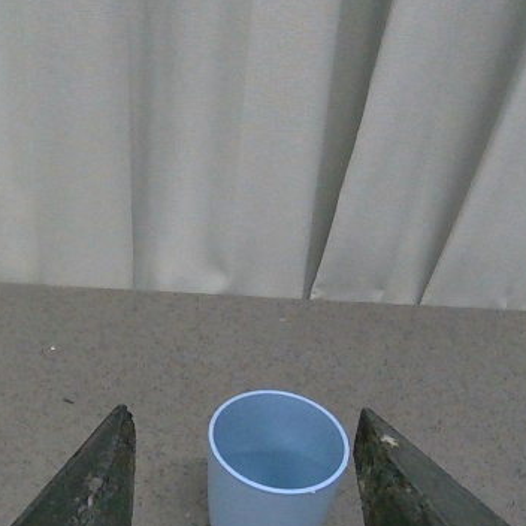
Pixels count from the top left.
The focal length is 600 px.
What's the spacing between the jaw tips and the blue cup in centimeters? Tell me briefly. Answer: Around 22.5 centimeters to the blue cup.
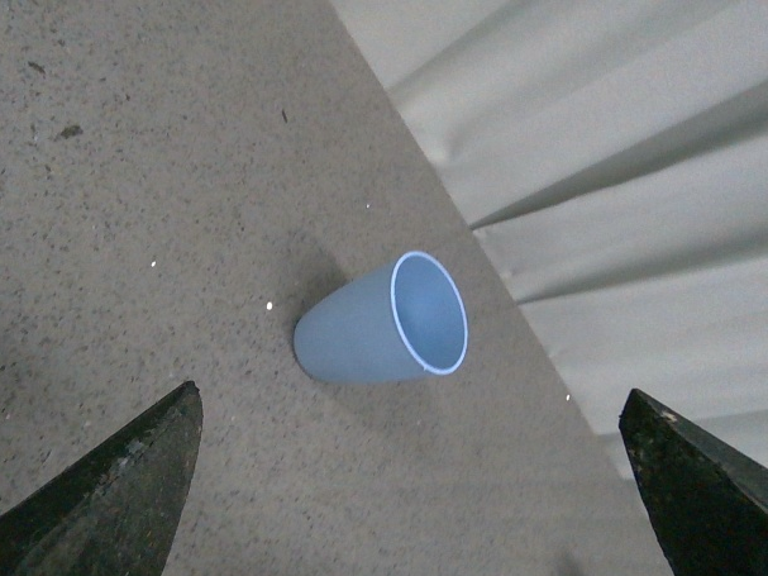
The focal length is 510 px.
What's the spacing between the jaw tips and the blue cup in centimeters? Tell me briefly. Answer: Around 21.0 centimeters to the blue cup.
